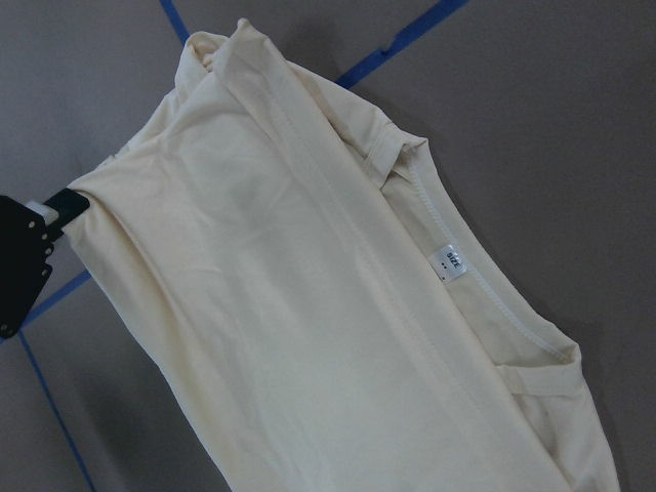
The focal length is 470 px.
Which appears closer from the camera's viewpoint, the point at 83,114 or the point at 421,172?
the point at 421,172

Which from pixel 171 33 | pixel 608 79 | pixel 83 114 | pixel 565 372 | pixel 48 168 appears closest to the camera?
pixel 608 79

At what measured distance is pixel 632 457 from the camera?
10.70 inches

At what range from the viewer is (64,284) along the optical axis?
492 mm

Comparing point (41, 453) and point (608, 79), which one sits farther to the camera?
point (41, 453)

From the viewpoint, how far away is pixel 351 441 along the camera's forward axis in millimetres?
351

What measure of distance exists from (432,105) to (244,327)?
217 millimetres

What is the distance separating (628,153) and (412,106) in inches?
4.75

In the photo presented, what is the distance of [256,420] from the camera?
389 mm

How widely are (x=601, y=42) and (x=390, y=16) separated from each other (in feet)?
0.387

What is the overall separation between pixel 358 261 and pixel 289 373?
116 mm

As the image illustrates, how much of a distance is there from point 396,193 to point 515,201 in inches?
2.80

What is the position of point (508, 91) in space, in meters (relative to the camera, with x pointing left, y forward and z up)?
(-0.101, 0.268, 0.086)

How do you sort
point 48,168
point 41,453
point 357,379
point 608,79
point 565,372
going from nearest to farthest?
1. point 608,79
2. point 565,372
3. point 357,379
4. point 48,168
5. point 41,453

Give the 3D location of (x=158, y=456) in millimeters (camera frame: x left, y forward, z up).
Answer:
(171, 473, -212)

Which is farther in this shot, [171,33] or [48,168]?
[48,168]

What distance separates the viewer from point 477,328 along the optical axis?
296 mm

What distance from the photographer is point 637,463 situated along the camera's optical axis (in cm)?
27.2

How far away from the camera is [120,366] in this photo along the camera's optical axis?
1.558 feet

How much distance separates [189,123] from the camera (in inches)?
13.41

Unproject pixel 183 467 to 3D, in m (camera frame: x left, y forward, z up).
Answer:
(0.140, 0.458, -0.216)

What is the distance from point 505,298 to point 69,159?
40.6 centimetres

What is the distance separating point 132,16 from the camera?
0.382m
